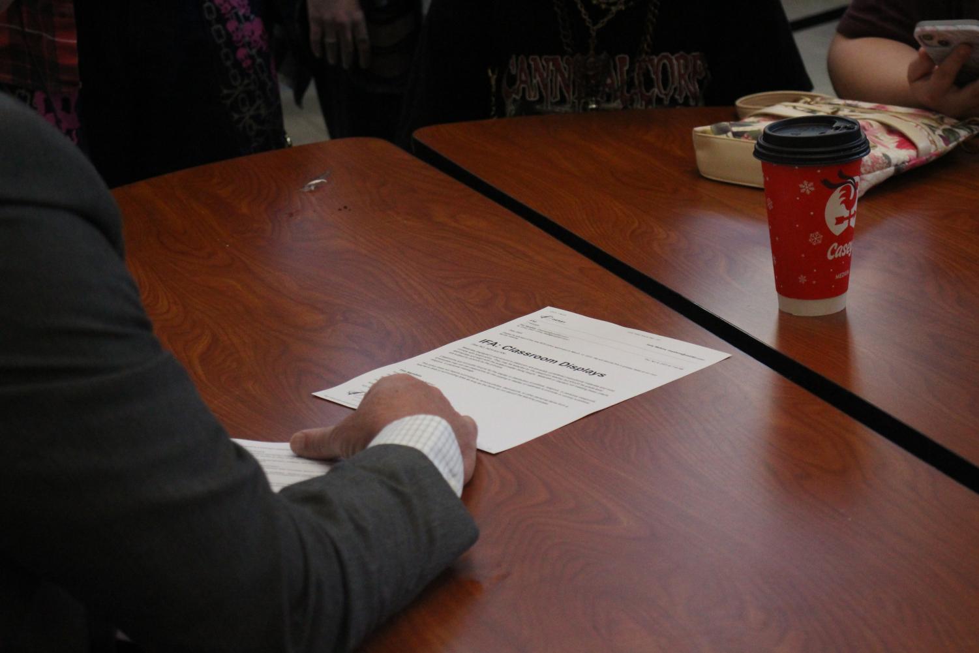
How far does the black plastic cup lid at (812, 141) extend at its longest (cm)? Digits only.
9

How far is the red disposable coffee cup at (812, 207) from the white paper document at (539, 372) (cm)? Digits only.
25

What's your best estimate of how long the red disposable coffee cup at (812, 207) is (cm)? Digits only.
16

